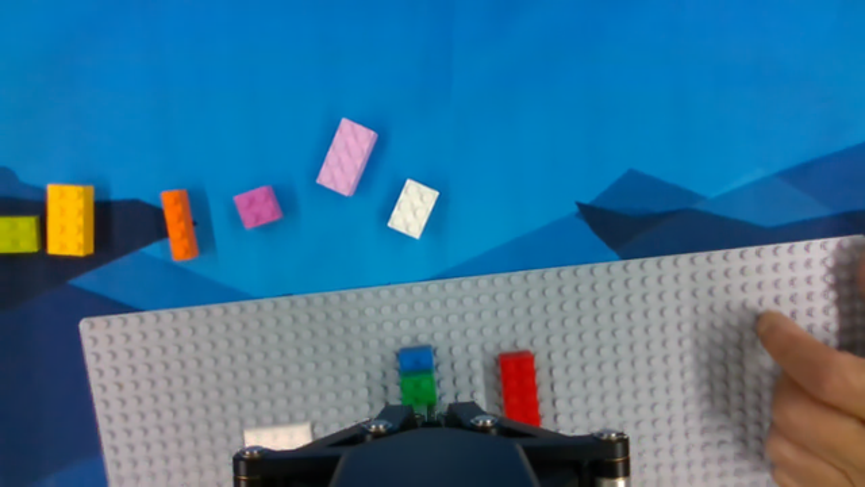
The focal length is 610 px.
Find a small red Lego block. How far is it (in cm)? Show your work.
Pixel: (515, 360)
Endpoints: (503, 391), (535, 387)
Size in pixels = √((535 - 503)² + (391 - 387)²) = 32 px
Physical size ≈ 1.6 cm
Depth = focal length × physical size / size in pixels = 610 × 1.6 / 32 = 30.5 cm
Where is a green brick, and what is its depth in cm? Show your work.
Pixel: (19, 227)
Endpoints: (20, 217), (20, 252)
Size in pixels = 252 - 217 = 35 px
Physical size ≈ 1.6 cm
Depth = focal length × physical size / size in pixels = 610 × 1.6 / 35 = 27.9 cm
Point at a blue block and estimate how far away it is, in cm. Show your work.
Pixel: (415, 356)
Endpoints: (399, 361), (433, 358)
Size in pixels = √((433 - 399)² + (361 - 358)²) = 34 px
Physical size ≈ 1.6 cm
Depth = focal length × physical size / size in pixels = 610 × 1.6 / 34 = 28.7 cm
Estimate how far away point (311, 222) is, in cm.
29.4
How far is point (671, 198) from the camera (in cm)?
29.5
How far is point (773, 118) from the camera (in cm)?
29.1
